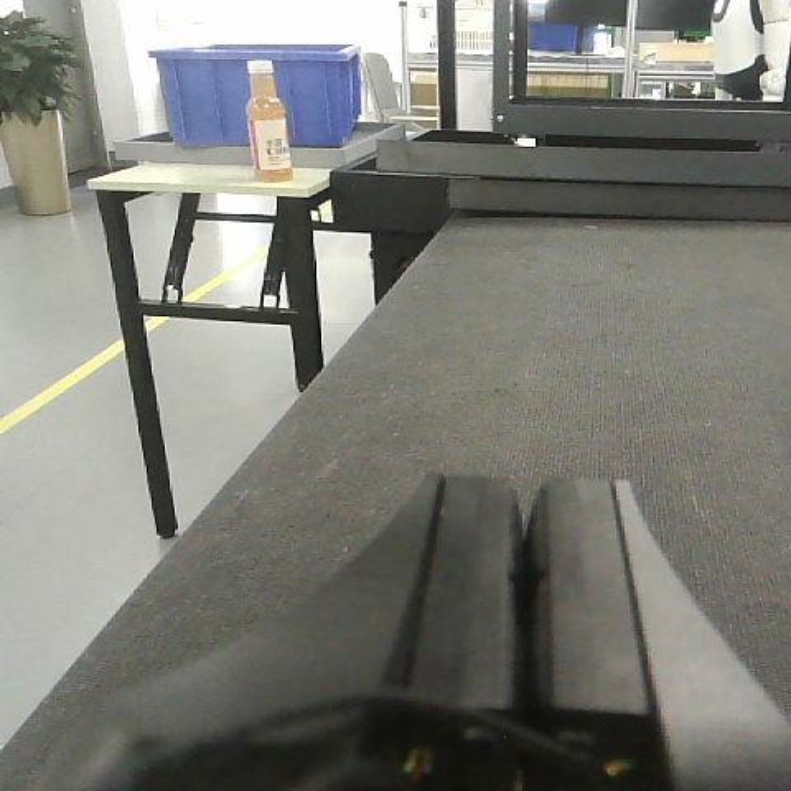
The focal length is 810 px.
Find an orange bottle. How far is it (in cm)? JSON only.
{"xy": [267, 121], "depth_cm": 127.7}
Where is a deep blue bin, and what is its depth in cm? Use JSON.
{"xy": [205, 96], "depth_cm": 140.3}
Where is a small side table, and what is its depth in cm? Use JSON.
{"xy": [205, 183], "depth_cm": 134.9}
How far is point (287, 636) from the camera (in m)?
0.075
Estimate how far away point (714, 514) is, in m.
0.376
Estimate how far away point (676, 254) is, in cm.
82.3
